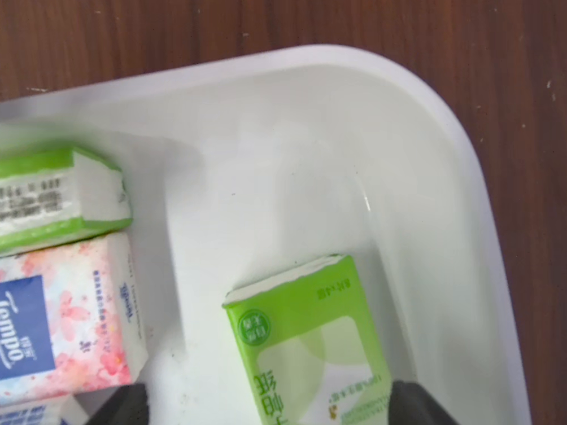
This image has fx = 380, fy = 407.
Query: The green packet at [301, 322] sideways from the fingers: how far (cm)?
Result: right 1.5
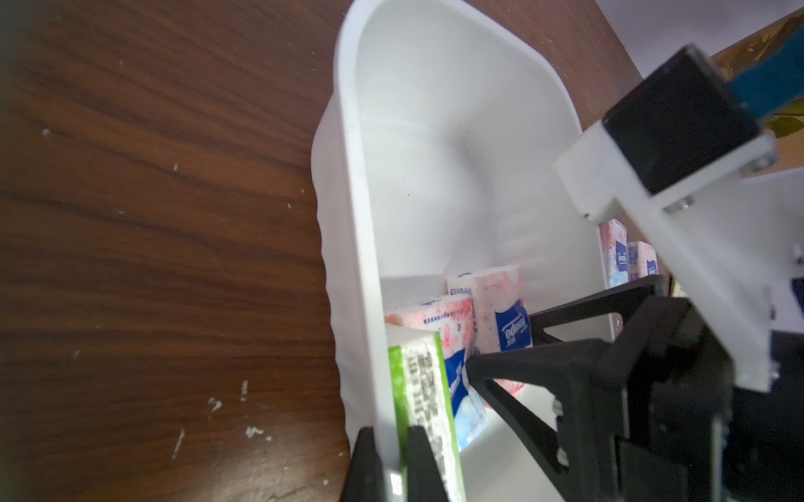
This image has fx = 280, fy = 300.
Query: The green packet sideways from the fingers: how far (cm)?
Result: right 0.7
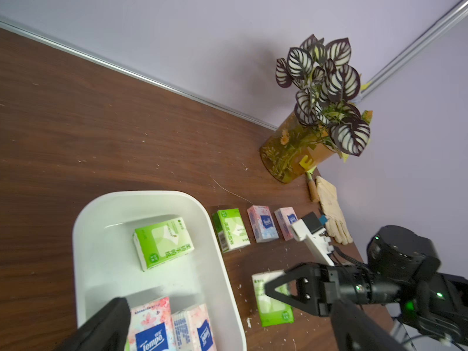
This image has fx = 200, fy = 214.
Query: The white storage box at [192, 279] sideways from the fingers: how far (cm)?
Result: left 6.6
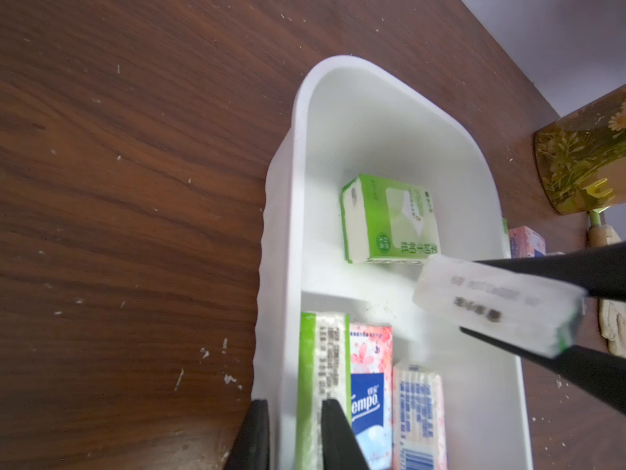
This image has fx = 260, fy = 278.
Query: The green packet at [386, 208] sideways from the fingers: how far (cm)?
Result: right 5.6
